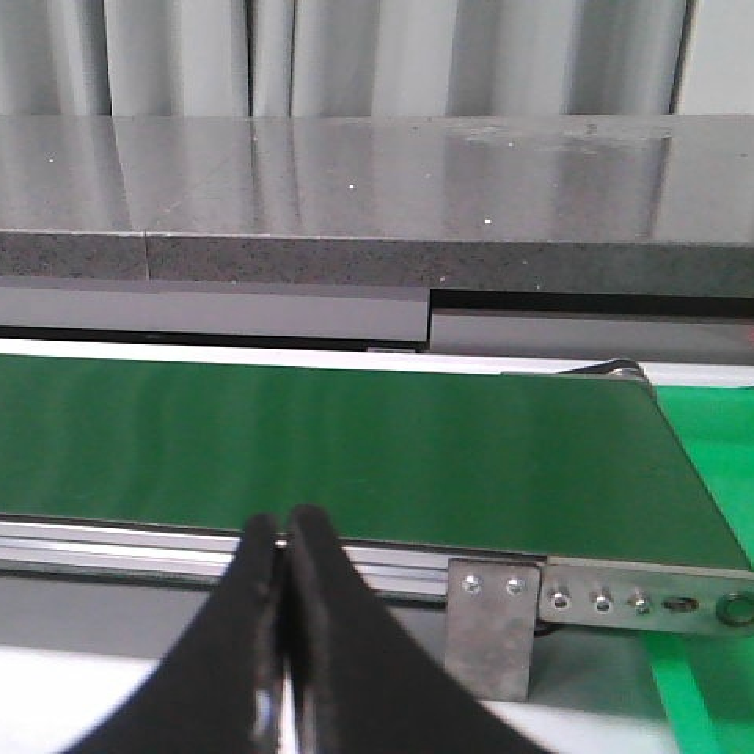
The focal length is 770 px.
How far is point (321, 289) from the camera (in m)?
0.61
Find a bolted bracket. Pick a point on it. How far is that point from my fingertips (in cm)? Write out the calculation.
Where the fingertips would meet: pixel (297, 571), depth ≈ 11.7 cm
Bolted bracket: pixel (490, 592), depth ≈ 29.7 cm
Forward = object depth − fingertip depth = 29.7 − 11.7 = 18.0 cm
Right of the fingertips ≈ 7.8 cm
Down from the fingertips ≈ 5.7 cm
Total distance = √(forward² + right² + down²) = √(18.0² + 7.8² + 5.7²) = 20.4 cm
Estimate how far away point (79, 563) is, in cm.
32.4
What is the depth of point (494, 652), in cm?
31.0
